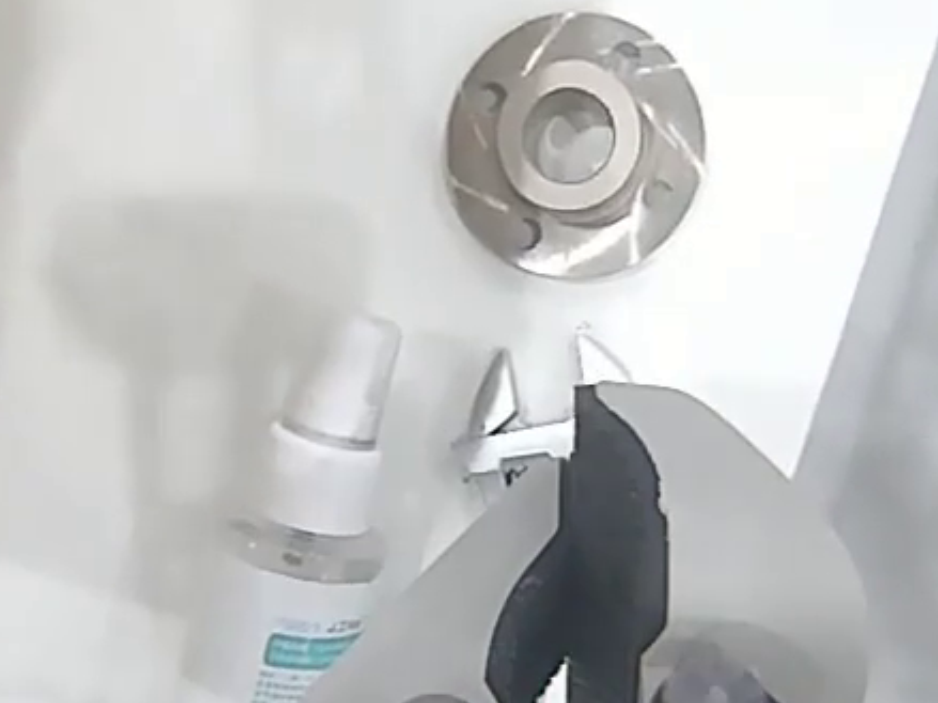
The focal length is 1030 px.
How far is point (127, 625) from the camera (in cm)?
26.1
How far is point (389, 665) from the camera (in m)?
0.10
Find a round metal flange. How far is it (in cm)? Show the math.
Location: (571, 142)
Endpoints: (575, 13), (575, 278)
Apparent size = 278 − 13 = 265 px
Physical size ≈ 5.6 cm
Distance = focal length × physical size / apparent size = 1030 × 5.6 / 265 = 21.8 cm
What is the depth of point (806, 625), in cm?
10.1
